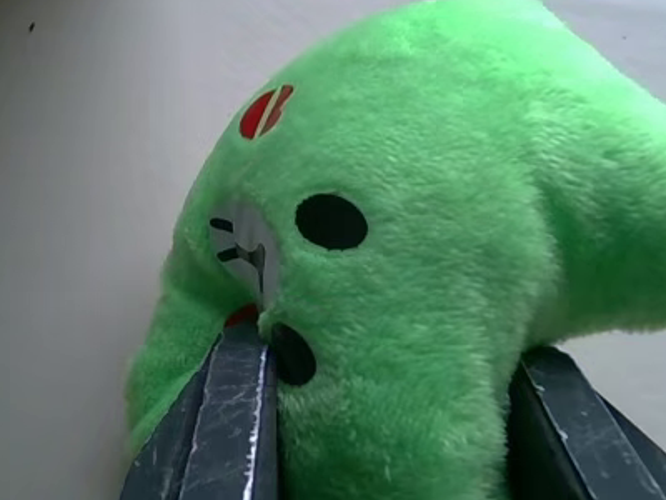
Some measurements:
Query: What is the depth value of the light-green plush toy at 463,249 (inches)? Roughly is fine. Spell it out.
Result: Three inches.
